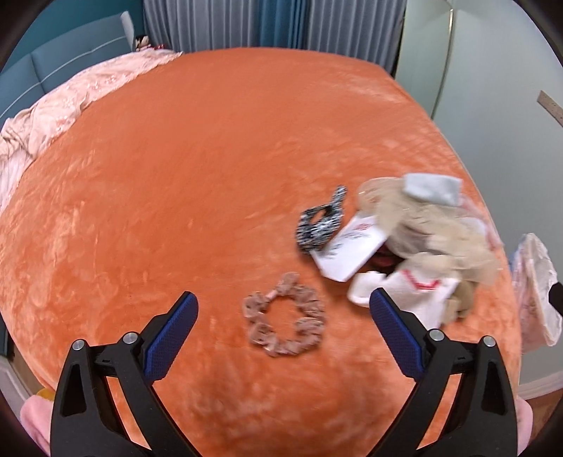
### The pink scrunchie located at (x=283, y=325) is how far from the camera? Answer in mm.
179 mm

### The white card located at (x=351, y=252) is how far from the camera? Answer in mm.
186 mm

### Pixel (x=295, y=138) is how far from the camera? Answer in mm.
352 mm

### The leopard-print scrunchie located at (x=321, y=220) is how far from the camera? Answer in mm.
203 mm

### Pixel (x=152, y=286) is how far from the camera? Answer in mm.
189 mm

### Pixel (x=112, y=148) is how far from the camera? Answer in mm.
344 mm

